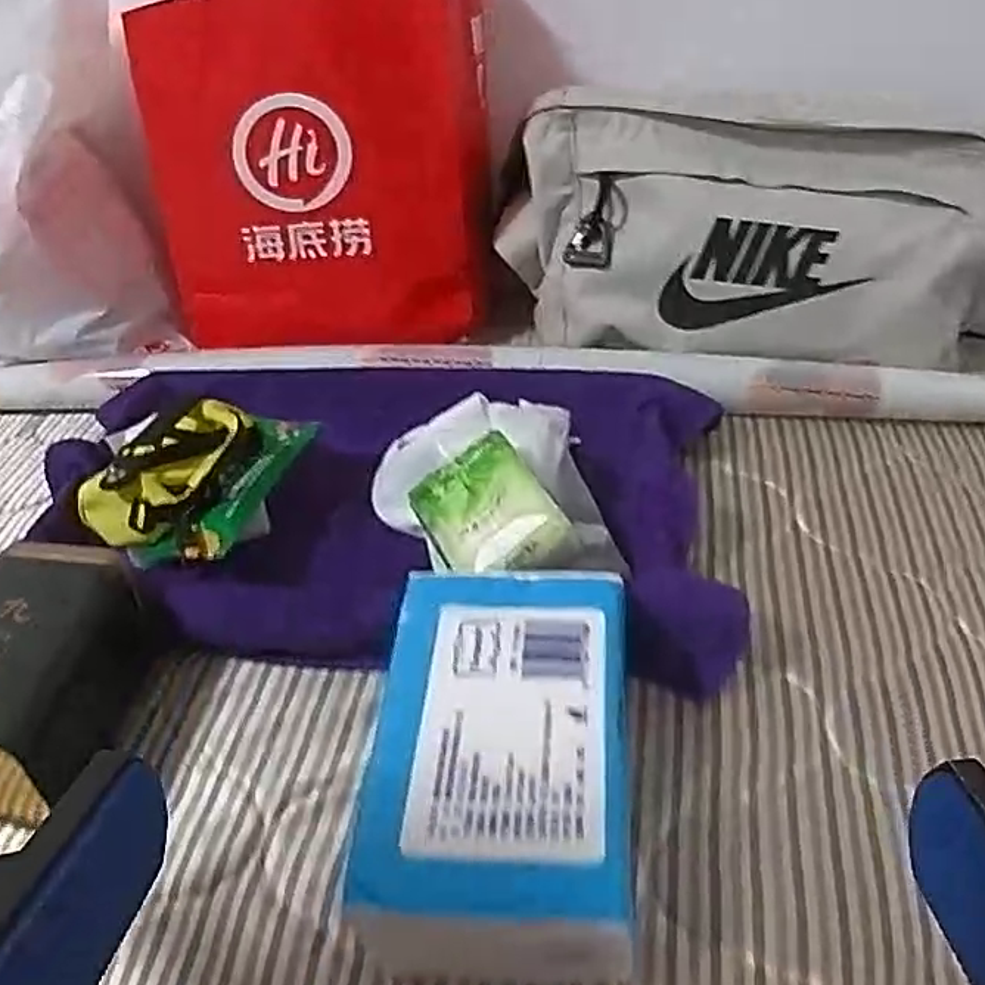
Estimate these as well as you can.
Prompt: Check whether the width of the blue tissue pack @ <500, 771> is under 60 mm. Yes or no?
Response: no

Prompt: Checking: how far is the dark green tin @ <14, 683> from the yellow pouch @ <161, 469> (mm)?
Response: 159 mm

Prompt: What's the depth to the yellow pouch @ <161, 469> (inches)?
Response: 17.8 in

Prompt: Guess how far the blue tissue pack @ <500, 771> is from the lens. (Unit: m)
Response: 0.295 m

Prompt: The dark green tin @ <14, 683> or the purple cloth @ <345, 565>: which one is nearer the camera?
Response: the dark green tin

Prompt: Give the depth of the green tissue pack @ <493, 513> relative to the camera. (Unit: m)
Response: 0.415 m

